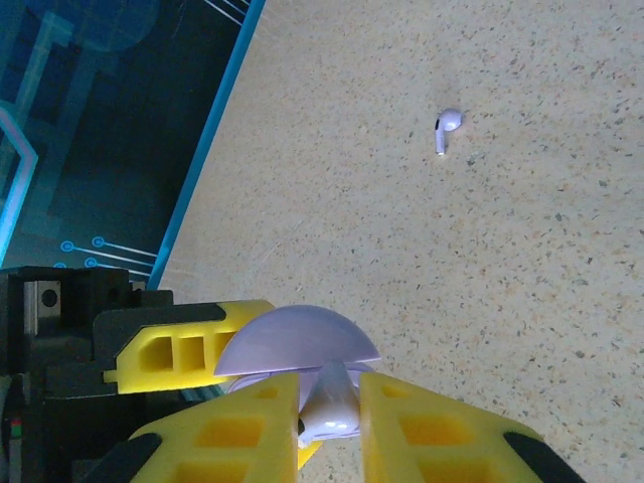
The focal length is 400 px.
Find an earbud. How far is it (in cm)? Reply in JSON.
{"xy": [450, 118], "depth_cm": 27.9}
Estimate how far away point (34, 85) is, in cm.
54.0
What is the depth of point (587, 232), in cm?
20.7
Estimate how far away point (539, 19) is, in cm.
25.9
